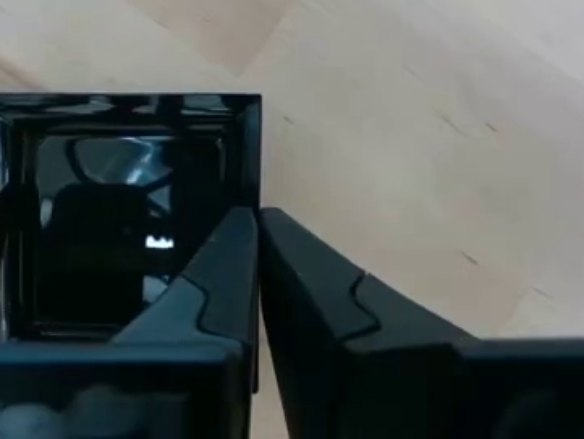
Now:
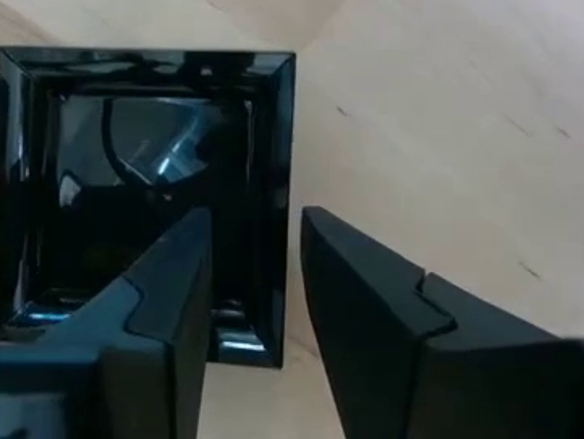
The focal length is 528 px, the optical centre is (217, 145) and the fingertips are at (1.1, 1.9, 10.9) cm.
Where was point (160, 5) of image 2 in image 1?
[111, 29]
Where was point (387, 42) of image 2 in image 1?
[326, 53]
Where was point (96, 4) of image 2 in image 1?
[49, 30]
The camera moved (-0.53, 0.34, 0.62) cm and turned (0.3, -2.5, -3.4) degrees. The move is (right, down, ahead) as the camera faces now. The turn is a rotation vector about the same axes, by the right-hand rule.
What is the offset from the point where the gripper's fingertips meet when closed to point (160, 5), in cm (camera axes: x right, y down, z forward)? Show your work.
Same point in image 1: (111, 29)
Lens distortion: small
Corrected for the turn = (111, 29) rotated by (-0.3, 2.5, 3.4) degrees = (142, 27)
Parallax in y = 27 - 5 = 22 px
Pixels from centre = 27 - 145 = -118 px
Depth = (focal length · move down - pixels from centre · move ahead) / parallax = (528 · 0.34 - (-118) · 0.62) / 22 = (179.52 - (-73.16)) / 22 = 252.68 / 22 = 11.5 cm
Right of the camera = (x - centre x) · depth / focal length = (160 - 217) · 11.5 / 528 = -1.2 cm
Down from the camera = (y - centre y) · depth / focal length = (5 - 145) · 11.5 / 528 = -3.0 cm
From the fingertips = (right, down, depth) - fingertips = (-1.2, -3.0, 11.5) - (1.1, 1.9, 10.9) = (-2.3, -4.9, 0.6) cm
Between the fingers? no
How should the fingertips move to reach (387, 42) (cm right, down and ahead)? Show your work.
Same point in image 1: (326, 53)
Lens distortion: small
Corrected for the turn = (326, 53) rotated by (-0.3, 2.5, 3.4) degrees = (355, 62)
Parallax in x = 355 - 387 = -32 px
Pixels from centre = 355 - 217 = 138 px
Depth = (focal length · move right - pixels from centre · move ahead) / parallax = (528 · (-0.53) - 138 · 0.62) / (-32) = (-279.84 - 85.56) / (-32) = -365.4 / (-32) = 11.4 cm
Right of the camera = (x - centre x) · depth / focal length = (387 - 217) · 11.4 / 528 = 3.7 cm
Down from the camera = (y - centre y) · depth / focal length = (42 - 145) · 11.4 / 528 = -2.2 cm
From the fingertips = (right, down, depth) - fingertips = (3.7, -2.2, 11.4) - (1.1, 1.9, 10.9) = (2.6, -4.1, 0.5) cm
Between the fingers? no
